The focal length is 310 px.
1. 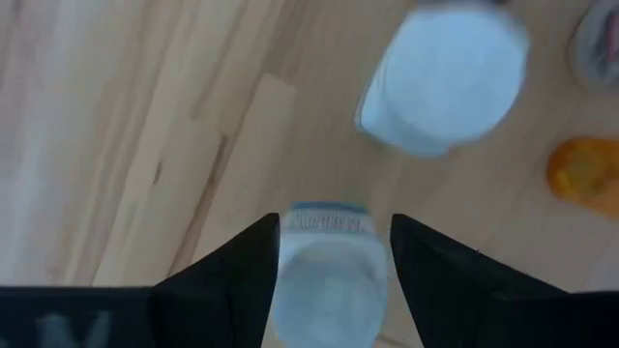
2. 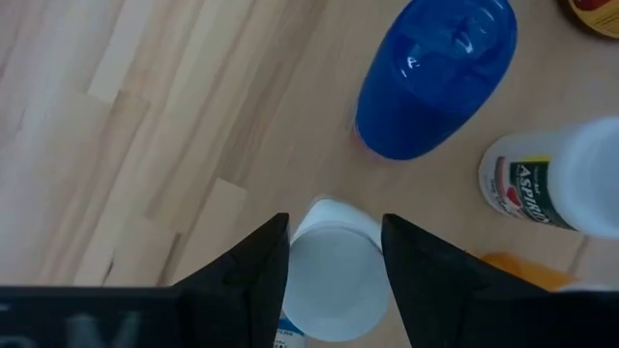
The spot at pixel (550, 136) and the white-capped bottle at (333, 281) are one hundred twenty-one millimetres apart.
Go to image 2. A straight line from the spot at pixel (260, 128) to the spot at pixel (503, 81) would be one hundred sixty-two millimetres long.
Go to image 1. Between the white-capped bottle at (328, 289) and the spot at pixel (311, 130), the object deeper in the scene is the spot at pixel (311, 130).
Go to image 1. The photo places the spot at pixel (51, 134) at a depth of two hundred thirty-five millimetres.
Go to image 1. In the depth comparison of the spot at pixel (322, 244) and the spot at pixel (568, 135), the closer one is the spot at pixel (322, 244).
